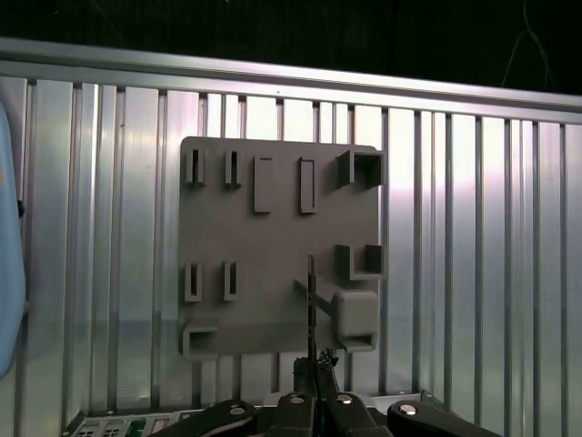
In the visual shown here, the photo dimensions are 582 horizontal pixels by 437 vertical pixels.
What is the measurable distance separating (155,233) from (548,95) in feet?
1.61

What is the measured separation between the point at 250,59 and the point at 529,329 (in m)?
1.09

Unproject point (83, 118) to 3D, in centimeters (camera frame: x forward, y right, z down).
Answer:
(34.2, -20.0, -9.9)

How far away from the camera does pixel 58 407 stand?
334 mm

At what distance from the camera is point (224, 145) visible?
0.36m

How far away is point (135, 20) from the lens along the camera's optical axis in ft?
3.70

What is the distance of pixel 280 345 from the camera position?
14.50 inches

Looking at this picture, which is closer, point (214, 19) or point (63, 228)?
point (63, 228)

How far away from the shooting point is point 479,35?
132.8 cm

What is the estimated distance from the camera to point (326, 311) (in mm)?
262

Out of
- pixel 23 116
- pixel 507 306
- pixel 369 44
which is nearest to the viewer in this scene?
pixel 23 116

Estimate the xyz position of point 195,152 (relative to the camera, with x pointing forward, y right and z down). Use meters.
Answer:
(0.340, -0.091, -0.066)

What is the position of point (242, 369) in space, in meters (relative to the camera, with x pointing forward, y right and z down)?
(0.366, -0.050, 0.149)

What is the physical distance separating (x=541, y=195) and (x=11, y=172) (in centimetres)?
55.9

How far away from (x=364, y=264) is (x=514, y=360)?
0.22m

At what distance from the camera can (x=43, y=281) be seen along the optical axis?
33.3cm

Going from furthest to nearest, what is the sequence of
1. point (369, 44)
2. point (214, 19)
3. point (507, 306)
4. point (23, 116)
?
point (369, 44) > point (214, 19) > point (507, 306) > point (23, 116)

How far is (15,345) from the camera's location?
1.075 feet

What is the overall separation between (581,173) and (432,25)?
108.3cm

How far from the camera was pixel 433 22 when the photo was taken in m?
1.29

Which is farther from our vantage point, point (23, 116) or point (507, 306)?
point (507, 306)

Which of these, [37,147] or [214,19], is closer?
[37,147]

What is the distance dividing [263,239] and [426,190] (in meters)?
0.19
